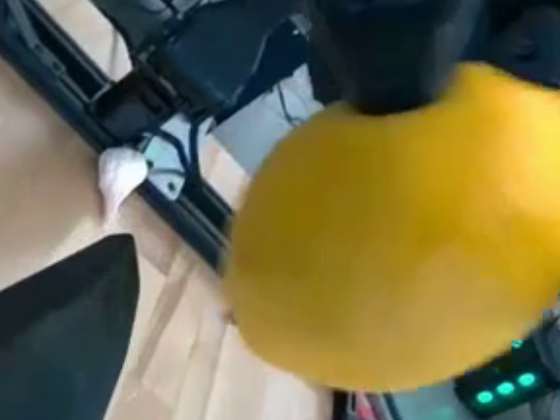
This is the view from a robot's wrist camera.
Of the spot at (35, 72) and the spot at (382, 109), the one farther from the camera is the spot at (35, 72).
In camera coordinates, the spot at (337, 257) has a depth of 0.10 m.
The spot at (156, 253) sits 0.57 m from the camera.
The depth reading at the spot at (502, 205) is 0.09 m.
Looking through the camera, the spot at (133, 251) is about 0.11 m away.
